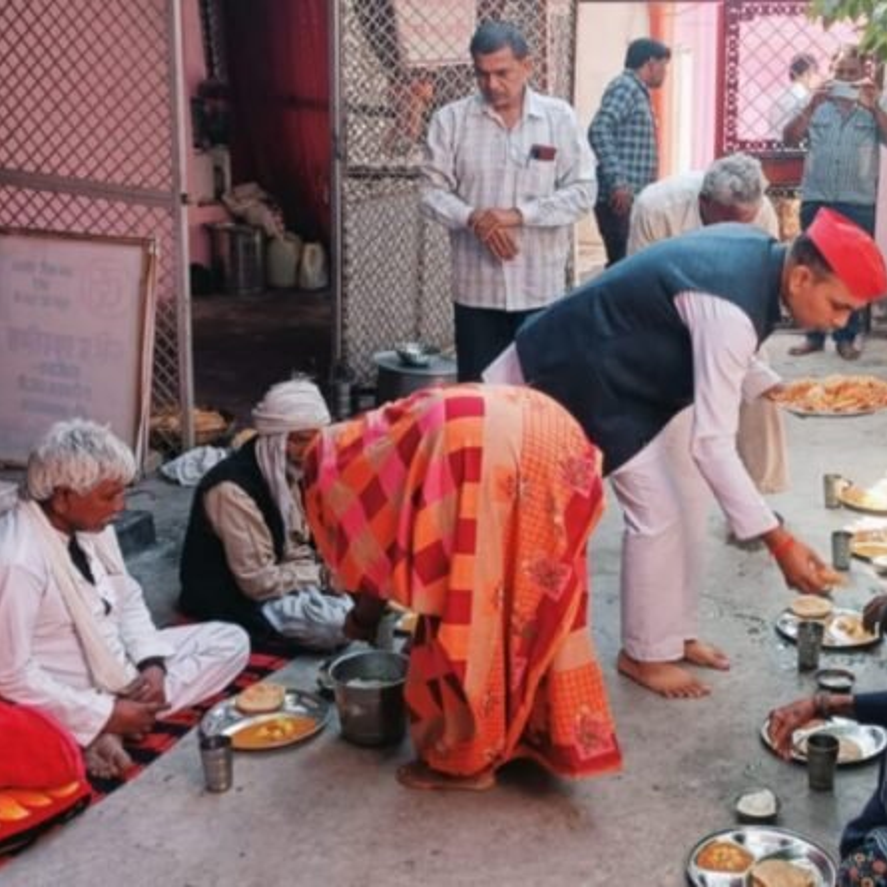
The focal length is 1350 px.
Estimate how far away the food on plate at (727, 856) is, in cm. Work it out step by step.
Endpoints: (695, 855), (754, 858)
Actual span ≈ 15.4 cm
Apparent span = √((754 - 695)² + (858 - 855)²) = 59 px
Depth = focal length × actual span / apparent span = 1350 × 15.4 / 59 = 352.4 cm
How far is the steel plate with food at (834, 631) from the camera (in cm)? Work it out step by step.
Endpoints: (777, 634), (879, 634)
Actual span ≈ 37.1 cm
Apparent span = 879 - 777 = 102 px
Depth = focal length × actual span / apparent span = 1350 × 37.1 / 102 = 491.0 cm
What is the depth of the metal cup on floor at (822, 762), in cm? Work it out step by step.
Endpoints: (823, 733), (821, 792)
Actual span ≈ 17.0 cm
Apparent span = √((823 - 821)² + (792 - 733)²) = 59 px
Depth = focal length × actual span / apparent span = 1350 × 17.0 / 59 = 389.0 cm
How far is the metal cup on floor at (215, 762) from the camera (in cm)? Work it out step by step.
Endpoints: (215, 734), (215, 793)
Actual span ≈ 16.8 cm
Apparent span = 793 - 734 = 59 px
Depth = focal length × actual span / apparent span = 1350 × 16.8 / 59 = 384.4 cm
